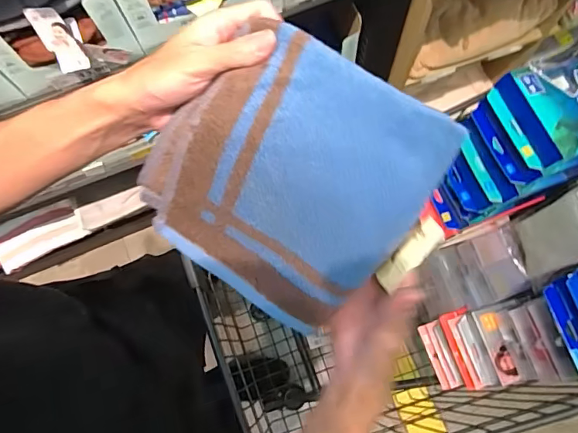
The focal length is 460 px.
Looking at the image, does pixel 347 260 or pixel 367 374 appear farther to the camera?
pixel 367 374

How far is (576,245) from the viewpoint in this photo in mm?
682

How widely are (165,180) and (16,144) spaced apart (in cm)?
11.6

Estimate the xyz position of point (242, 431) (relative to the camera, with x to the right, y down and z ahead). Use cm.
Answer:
(-5.8, 27.1, 58.4)

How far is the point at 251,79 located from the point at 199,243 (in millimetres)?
130

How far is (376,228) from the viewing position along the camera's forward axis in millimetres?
300

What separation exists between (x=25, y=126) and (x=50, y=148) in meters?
0.024

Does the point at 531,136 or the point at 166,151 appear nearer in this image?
the point at 166,151

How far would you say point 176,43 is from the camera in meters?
0.312

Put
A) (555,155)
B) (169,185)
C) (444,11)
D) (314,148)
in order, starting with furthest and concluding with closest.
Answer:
(444,11), (555,155), (169,185), (314,148)

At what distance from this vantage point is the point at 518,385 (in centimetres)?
70.5

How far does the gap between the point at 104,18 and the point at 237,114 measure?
496 millimetres

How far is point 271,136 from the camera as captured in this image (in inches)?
11.71

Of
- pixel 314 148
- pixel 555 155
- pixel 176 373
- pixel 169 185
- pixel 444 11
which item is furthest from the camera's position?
pixel 444 11

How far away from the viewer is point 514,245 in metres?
0.763

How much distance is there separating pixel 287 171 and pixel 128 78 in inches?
5.11

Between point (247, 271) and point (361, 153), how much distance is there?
127 millimetres

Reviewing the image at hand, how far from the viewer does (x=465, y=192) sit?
67.6cm

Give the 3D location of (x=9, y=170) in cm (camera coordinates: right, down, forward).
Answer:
(-21.2, -3.5, 35.7)

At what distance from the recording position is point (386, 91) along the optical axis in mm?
291

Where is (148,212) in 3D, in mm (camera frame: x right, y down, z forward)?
(-390, -12, 1292)

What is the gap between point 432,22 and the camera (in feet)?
3.460

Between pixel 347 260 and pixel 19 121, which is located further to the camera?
pixel 19 121
